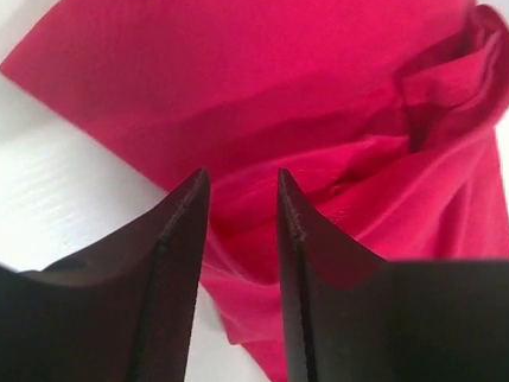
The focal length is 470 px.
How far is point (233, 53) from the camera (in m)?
0.183
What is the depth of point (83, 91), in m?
0.167
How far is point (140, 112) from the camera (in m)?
0.176
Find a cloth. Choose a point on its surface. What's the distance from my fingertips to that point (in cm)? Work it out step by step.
Where the fingertips would meet: at (239, 176), depth ≈ 14.9 cm
Cloth: at (280, 16), depth ≈ 18.9 cm
Ahead = object depth - fingertip depth = 18.9 - 14.9 = 4.0 cm
Right of the fingertips ≈ 1.5 cm
Down from the fingertips ≈ -6.1 cm
Straight-line distance = √(ahead² + right² + down²) = √(4.0² + 1.5² + (-6.1)²) = 7.4 cm
